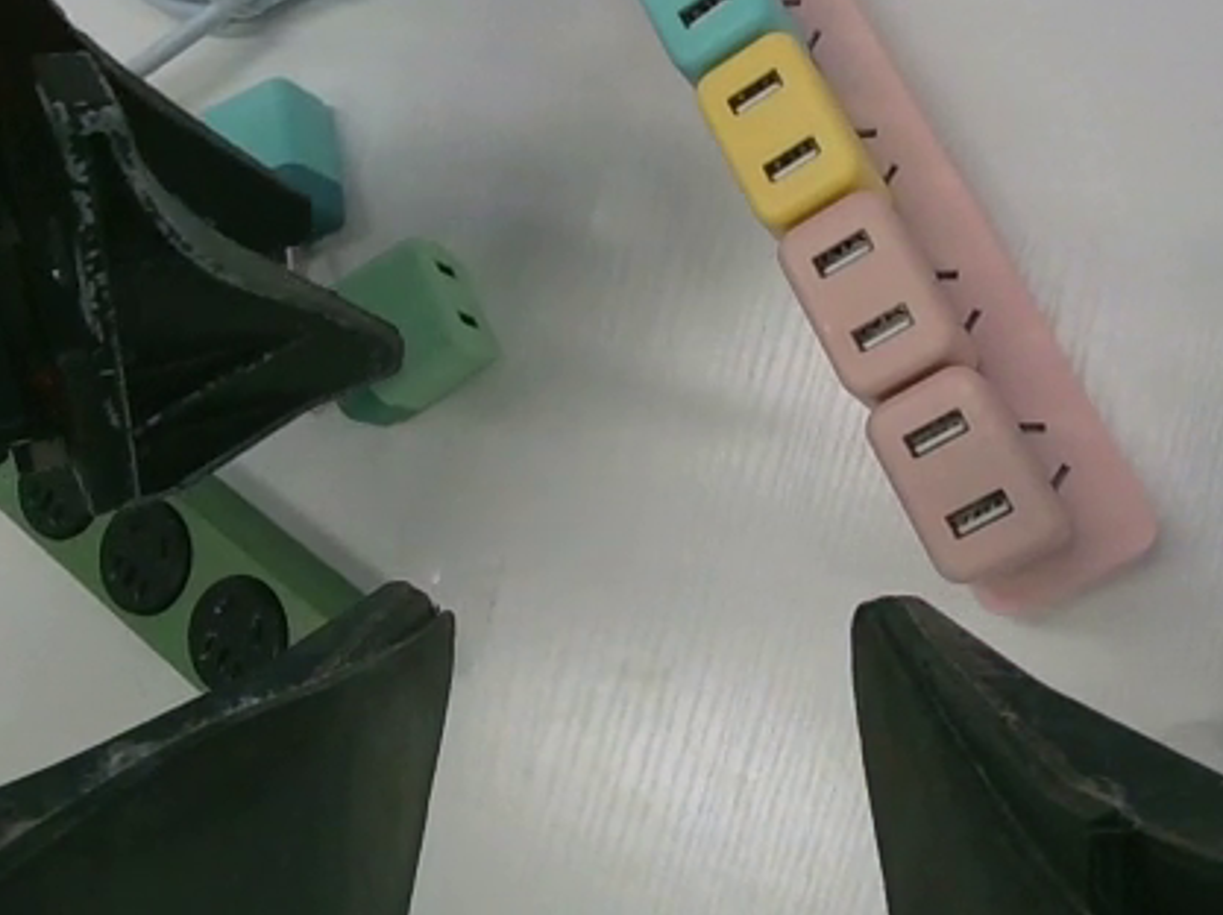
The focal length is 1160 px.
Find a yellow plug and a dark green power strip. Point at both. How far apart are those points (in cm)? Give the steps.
Yellow plug: pixel (787, 139), depth ≈ 24.5 cm
Dark green power strip: pixel (195, 570), depth ≈ 35.1 cm
Offset in the image plane ≈ 19.8 cm
Depth offset = 35.1 - 24.5 = 10.6 cm
Straight-line distance = √(offset in the image plane² + depth offset²) = √(19.8² + 10.6²) = 22.5 cm
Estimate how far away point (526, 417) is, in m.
0.346
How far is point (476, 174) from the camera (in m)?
0.359
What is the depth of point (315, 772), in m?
0.094
